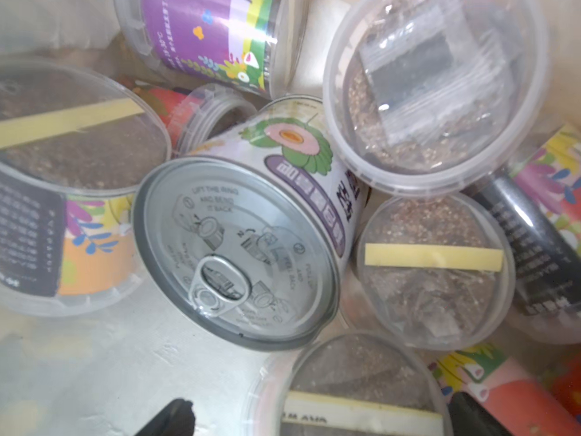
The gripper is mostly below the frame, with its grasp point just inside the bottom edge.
- lateral and vertical gripper move to the metal pull-tab can @ x=237, y=250: 34mm left and 35mm up
- the seed jars @ x=436, y=268 from gripper fingertips: 63mm
- TCP approach distance the metal pull-tab can @ x=237, y=250: 41mm
